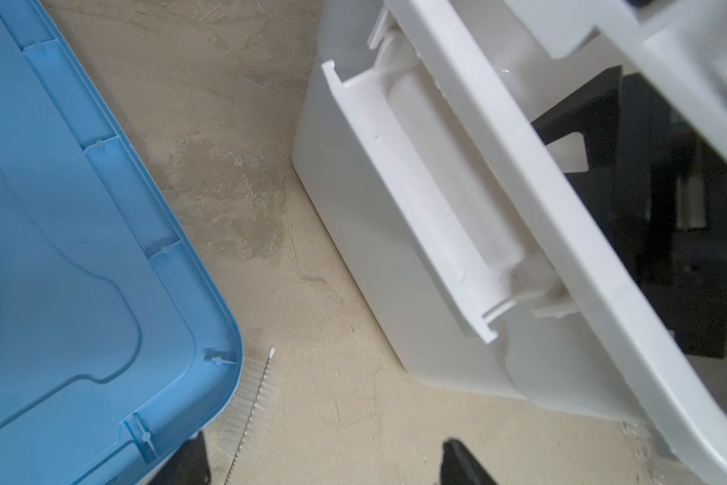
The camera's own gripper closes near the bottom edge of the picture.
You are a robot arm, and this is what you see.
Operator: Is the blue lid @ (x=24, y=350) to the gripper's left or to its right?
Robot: For the blue lid @ (x=24, y=350), it's left.
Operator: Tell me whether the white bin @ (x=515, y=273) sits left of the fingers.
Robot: Nope
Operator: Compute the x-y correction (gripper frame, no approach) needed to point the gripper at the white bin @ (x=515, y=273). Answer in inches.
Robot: Move the gripper 2.5in right and 1.0in up.
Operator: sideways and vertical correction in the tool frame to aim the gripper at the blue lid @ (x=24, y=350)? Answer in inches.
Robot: Go 5.9in left and 1.7in down.
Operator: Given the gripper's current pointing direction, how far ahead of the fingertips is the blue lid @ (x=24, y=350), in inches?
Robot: Approximately 3.6in.
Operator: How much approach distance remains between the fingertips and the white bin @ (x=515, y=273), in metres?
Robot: Roughly 0.044m.
